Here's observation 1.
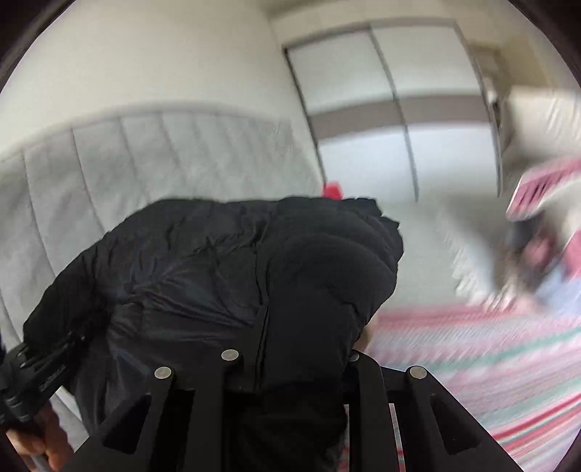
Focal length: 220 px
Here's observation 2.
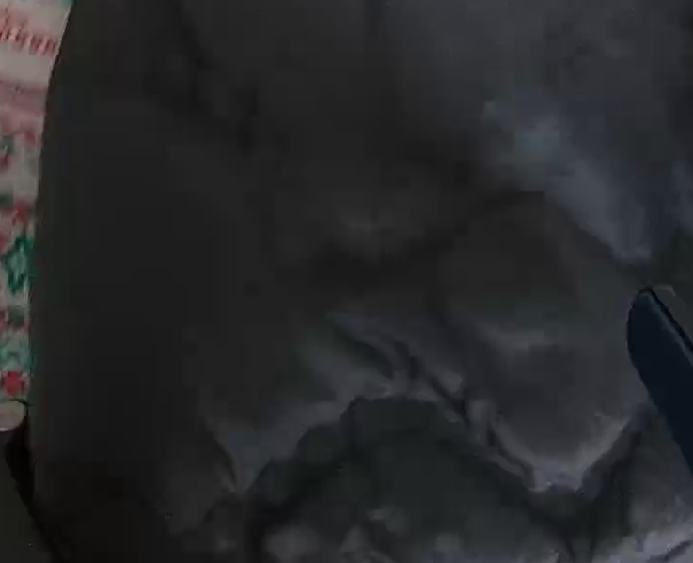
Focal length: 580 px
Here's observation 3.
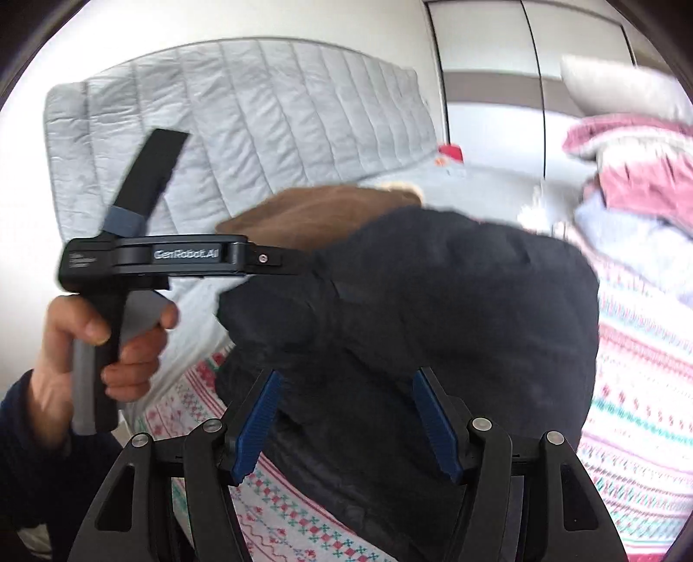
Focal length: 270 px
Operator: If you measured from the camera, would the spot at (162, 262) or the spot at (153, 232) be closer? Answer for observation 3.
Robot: spot at (162, 262)
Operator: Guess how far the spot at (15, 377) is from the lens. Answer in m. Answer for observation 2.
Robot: 0.14
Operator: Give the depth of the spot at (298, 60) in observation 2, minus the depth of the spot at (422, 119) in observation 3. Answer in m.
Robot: -1.17
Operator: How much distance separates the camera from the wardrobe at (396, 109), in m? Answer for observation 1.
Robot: 1.56
